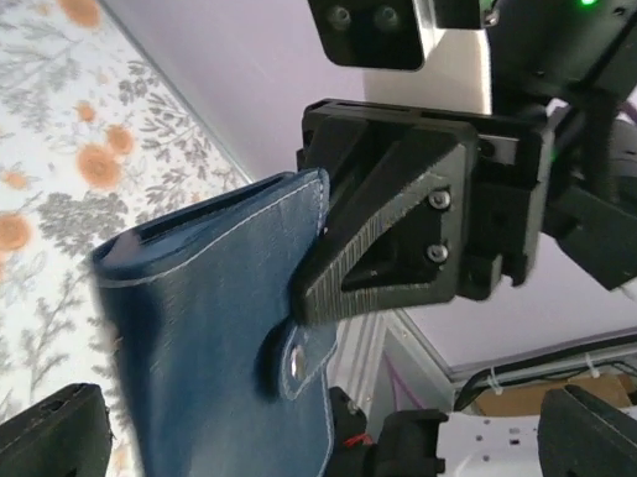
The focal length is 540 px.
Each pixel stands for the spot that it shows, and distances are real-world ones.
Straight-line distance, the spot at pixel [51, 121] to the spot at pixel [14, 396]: 22.5 centimetres.
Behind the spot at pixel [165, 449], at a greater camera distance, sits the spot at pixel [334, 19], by 7.6 centimetres.
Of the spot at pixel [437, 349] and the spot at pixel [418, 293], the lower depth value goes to the spot at pixel [418, 293].
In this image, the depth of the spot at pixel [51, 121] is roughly 44.8 centimetres.
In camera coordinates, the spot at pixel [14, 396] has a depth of 35.9 centimetres.
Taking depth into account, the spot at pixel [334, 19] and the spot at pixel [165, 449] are 14.8 centimetres apart.
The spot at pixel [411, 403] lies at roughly 75.7 centimetres from the camera.
